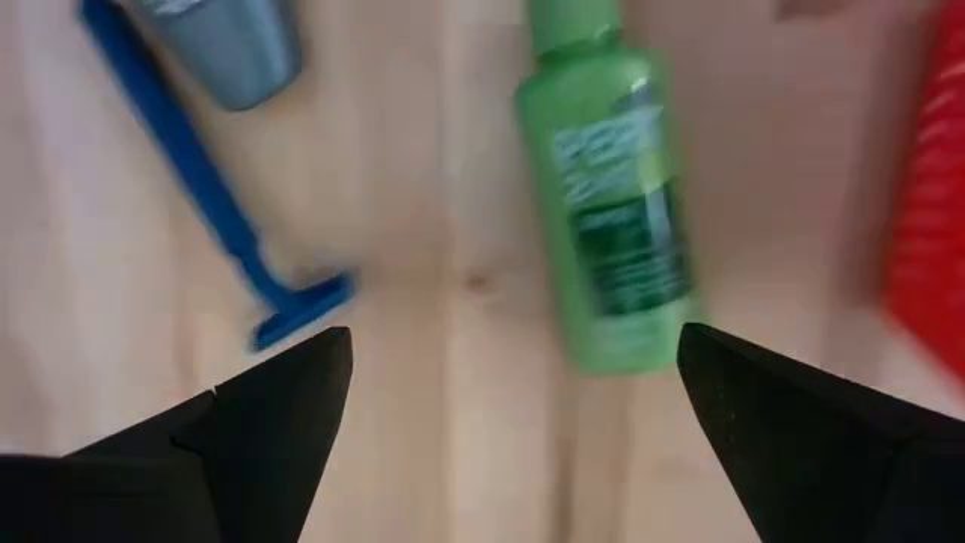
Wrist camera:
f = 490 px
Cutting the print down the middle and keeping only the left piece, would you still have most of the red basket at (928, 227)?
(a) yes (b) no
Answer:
(b) no
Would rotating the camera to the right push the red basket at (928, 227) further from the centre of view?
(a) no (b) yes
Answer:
(a) no
